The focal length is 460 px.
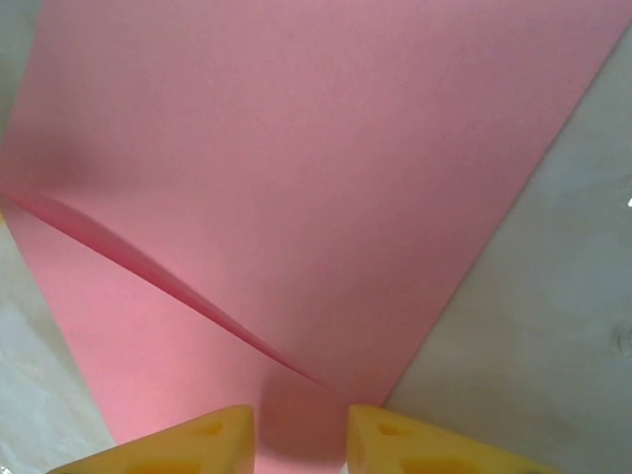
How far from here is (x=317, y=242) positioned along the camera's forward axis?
0.299ft

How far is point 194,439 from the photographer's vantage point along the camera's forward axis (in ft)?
0.239

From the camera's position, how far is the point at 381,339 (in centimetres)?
9.0

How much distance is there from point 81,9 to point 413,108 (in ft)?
0.254

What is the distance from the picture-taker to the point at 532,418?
0.082 metres

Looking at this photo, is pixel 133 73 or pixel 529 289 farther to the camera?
pixel 133 73

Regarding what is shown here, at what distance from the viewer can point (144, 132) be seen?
0.101 metres

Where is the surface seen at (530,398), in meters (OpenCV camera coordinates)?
(0.038, 0.028, 0.081)

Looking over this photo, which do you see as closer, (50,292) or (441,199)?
(441,199)

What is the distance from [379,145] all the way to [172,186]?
0.047 meters

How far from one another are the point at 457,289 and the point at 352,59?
0.146 feet

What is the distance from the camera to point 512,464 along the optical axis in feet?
0.216

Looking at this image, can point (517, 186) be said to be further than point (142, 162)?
No

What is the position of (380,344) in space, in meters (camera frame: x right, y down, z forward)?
(0.013, 0.021, 0.090)

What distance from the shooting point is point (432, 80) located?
0.256 ft

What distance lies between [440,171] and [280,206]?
0.103ft

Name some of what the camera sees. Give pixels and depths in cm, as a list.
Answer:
- flat paper [311, 141]: 8.8 cm

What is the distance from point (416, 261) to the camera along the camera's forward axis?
0.085 meters
